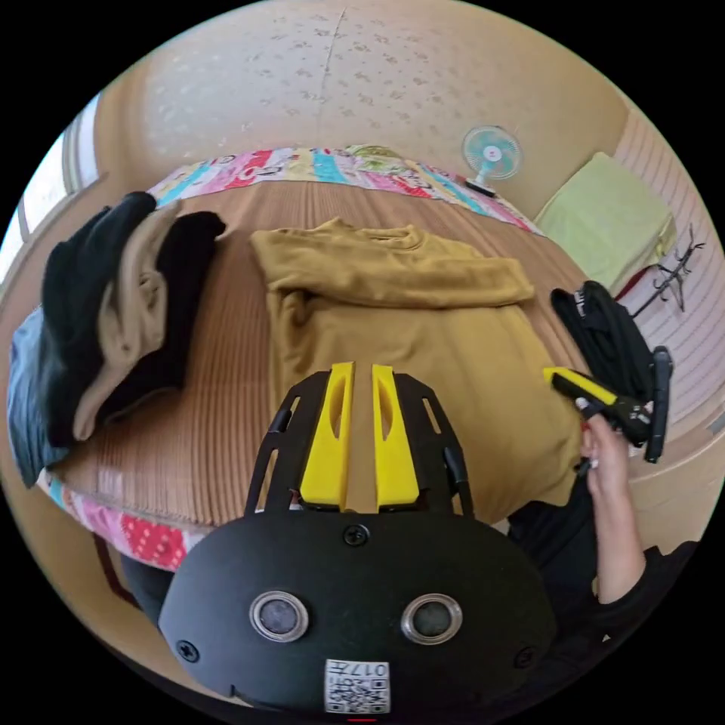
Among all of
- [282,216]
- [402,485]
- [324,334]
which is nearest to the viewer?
[402,485]

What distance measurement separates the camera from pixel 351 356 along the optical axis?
23.8 cm

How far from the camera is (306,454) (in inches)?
2.90

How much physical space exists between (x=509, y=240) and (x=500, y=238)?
0.06 metres

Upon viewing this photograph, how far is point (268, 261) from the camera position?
10.25 inches

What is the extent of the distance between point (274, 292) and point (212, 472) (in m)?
0.22

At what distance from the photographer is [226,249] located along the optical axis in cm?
29.6

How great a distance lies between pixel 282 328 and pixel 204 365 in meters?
0.10

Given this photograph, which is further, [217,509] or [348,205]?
[348,205]

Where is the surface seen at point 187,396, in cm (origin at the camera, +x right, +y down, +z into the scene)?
(-19.3, 2.9, 18.3)

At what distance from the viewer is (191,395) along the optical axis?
185mm

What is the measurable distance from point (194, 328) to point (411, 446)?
0.942 feet

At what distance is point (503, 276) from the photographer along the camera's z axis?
36.9cm

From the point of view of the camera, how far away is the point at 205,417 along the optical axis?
180mm

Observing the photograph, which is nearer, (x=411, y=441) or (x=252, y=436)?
(x=411, y=441)

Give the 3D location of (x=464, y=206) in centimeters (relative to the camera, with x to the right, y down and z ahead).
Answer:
(41.5, -68.9, 68.8)

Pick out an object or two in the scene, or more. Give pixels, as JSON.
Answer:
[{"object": "shirt", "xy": [424, 333]}]

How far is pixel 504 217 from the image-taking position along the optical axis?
2.519 feet
